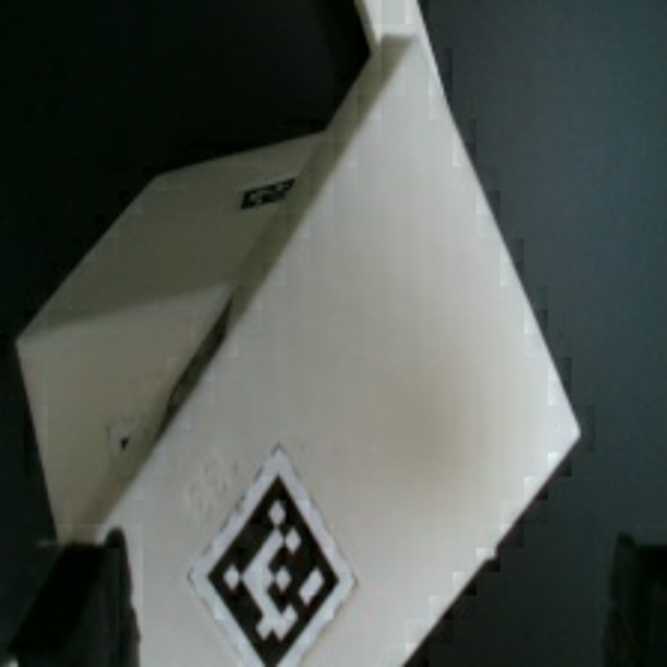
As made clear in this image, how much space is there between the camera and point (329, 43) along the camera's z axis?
234mm

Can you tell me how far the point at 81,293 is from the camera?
0.132 m

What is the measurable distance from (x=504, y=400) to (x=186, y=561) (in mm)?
68

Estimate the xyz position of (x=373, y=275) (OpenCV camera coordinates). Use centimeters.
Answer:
(0.7, -0.6, 9.0)

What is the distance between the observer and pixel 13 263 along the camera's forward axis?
0.781ft

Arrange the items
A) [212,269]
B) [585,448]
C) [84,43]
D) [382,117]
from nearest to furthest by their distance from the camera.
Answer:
1. [382,117]
2. [212,269]
3. [84,43]
4. [585,448]

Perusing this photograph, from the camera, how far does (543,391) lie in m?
0.096

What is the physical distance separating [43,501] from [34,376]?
0.575 ft

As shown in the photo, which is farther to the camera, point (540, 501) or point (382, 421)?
point (540, 501)

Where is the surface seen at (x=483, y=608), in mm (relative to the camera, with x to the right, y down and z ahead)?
(94, 102, 304)

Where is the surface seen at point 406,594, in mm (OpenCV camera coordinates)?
(15, 33, 102)

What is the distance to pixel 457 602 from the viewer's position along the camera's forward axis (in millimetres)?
301

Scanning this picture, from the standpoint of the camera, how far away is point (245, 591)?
9.9 cm

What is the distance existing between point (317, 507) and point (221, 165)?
0.502 feet

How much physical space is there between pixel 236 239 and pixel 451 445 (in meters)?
0.073

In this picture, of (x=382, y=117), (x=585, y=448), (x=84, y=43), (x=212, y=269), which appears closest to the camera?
(x=382, y=117)

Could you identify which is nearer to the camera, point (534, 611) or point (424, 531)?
point (424, 531)

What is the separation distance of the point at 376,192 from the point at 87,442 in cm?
8.4

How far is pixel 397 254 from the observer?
3.52 inches

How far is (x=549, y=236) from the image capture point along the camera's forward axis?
26.3 centimetres

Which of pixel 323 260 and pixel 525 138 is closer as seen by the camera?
pixel 323 260

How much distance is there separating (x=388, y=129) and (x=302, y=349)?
28 mm

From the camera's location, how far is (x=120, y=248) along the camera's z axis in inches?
6.20
